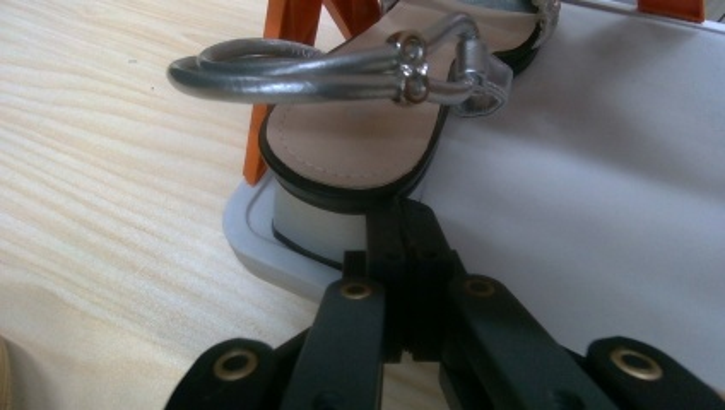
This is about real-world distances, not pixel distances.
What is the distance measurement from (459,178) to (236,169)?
104 mm

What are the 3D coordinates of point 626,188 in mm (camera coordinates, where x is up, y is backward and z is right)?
(7, -162, 117)

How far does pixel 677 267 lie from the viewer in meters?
0.14

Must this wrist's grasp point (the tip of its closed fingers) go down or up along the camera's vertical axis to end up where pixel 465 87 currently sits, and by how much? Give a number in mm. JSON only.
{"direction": "up", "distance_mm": 32}

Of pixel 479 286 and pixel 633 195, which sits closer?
pixel 479 286

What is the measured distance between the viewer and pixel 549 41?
223 millimetres

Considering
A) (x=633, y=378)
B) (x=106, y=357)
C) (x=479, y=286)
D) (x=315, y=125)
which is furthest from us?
(x=106, y=357)

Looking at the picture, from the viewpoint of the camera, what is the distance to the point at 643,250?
0.14m

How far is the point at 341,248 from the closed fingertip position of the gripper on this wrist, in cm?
1.9

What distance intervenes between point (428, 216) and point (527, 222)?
76 millimetres

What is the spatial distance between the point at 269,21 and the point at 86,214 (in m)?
0.12

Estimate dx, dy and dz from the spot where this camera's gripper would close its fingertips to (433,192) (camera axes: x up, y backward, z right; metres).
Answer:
(0.012, -0.047, 0.022)

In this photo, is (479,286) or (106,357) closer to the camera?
(479,286)

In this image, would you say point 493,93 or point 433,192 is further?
point 433,192

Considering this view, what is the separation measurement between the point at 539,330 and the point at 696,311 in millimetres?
117

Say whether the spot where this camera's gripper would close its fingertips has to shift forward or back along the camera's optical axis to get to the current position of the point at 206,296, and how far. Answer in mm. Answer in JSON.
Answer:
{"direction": "forward", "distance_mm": 31}

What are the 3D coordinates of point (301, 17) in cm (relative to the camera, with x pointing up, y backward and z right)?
(7.6, -15.0, -2.4)

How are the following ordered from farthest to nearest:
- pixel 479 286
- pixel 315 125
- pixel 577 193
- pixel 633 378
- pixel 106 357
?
pixel 577 193
pixel 106 357
pixel 315 125
pixel 479 286
pixel 633 378

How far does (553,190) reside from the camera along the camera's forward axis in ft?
0.53

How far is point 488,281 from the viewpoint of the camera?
0.07 meters

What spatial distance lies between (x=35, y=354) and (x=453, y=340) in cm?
14.9

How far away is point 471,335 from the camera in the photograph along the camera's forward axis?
6.1 centimetres

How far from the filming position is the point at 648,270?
141 millimetres

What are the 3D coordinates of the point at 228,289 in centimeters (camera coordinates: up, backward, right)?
(-3.3, -14.5, -5.2)

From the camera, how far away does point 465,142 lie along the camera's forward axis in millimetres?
178

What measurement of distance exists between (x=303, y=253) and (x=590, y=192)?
0.13m

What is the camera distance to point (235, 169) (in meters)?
0.18
